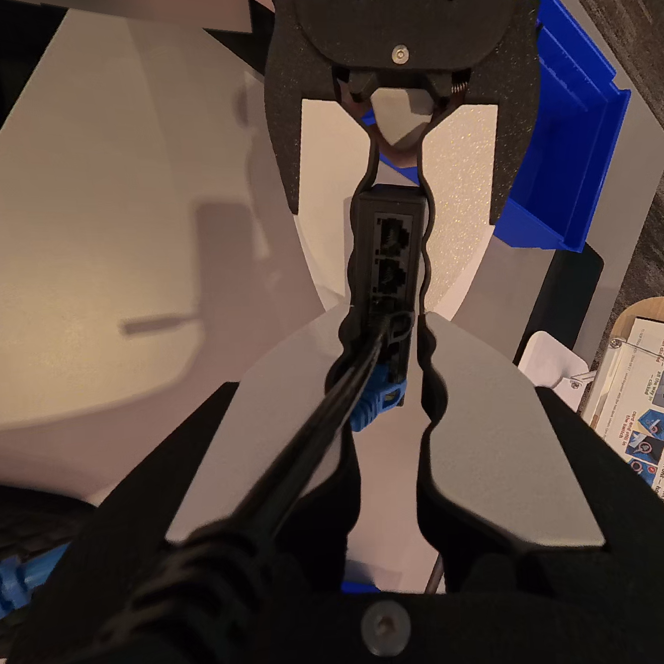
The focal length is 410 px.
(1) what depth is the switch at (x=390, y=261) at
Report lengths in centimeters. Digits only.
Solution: 14.4
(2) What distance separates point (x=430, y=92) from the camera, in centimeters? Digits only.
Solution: 14.8
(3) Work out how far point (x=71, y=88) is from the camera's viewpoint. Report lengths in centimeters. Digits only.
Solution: 35.1
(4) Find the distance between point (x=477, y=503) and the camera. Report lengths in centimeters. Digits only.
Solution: 6.4
